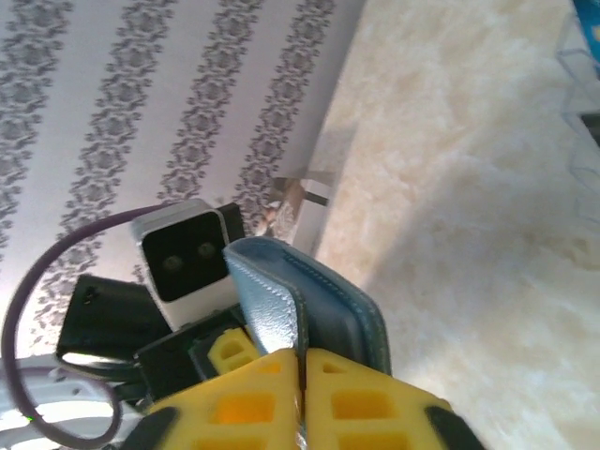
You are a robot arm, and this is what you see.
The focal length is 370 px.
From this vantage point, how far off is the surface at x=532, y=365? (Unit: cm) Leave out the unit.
25.8
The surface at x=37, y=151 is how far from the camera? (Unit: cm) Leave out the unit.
58.3
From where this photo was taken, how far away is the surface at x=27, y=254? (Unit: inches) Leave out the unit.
23.9
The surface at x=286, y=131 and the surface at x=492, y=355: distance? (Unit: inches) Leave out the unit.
22.1
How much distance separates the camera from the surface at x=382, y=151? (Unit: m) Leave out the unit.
0.494
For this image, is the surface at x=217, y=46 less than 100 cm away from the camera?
Yep
